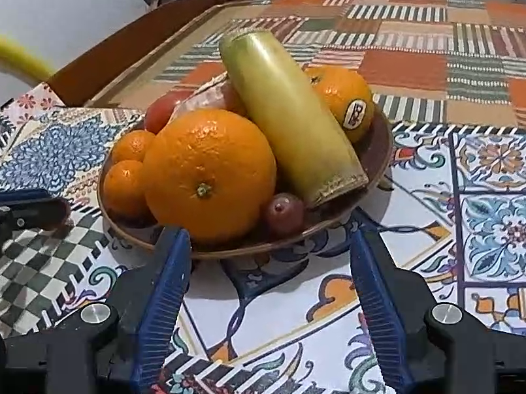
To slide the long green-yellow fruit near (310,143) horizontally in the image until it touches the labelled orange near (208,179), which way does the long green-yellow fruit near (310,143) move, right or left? Left.
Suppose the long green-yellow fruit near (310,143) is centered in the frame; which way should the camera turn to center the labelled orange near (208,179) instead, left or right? Left.
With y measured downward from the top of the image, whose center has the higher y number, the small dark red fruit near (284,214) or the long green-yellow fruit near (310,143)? The small dark red fruit.
